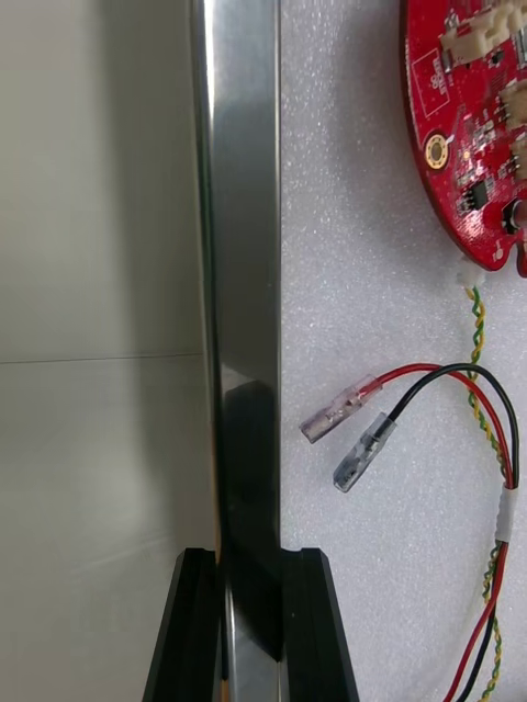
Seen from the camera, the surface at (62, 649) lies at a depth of 14 centimeters.
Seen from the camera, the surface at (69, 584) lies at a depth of 13 centimeters.
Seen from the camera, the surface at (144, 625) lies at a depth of 15 centimeters.
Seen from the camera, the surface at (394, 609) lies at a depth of 19 centimeters.
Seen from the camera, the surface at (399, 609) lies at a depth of 20 centimeters.
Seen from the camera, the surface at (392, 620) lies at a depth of 20 centimeters.
